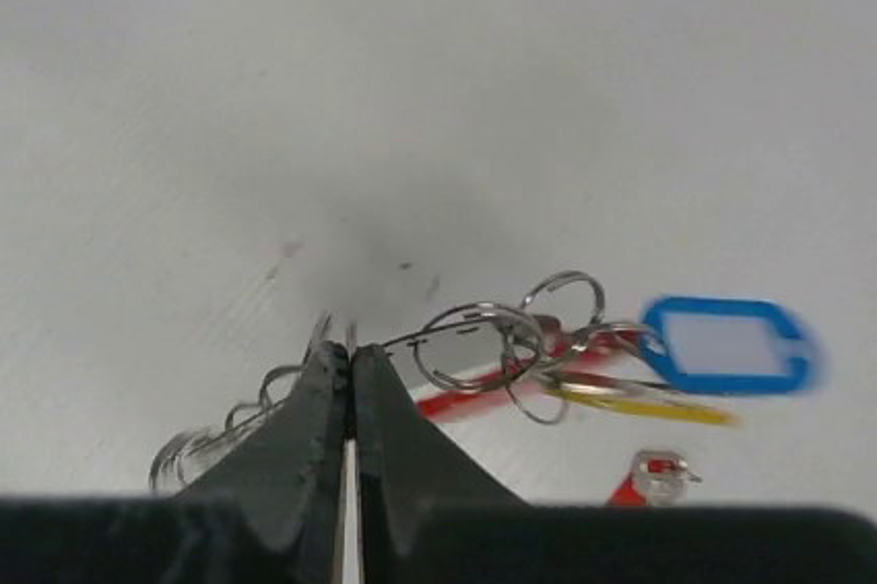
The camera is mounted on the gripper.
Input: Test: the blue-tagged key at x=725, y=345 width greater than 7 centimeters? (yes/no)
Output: no
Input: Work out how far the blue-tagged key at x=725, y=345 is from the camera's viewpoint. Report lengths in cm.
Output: 37.5 centimeters
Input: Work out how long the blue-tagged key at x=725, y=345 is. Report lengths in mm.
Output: 85 millimeters
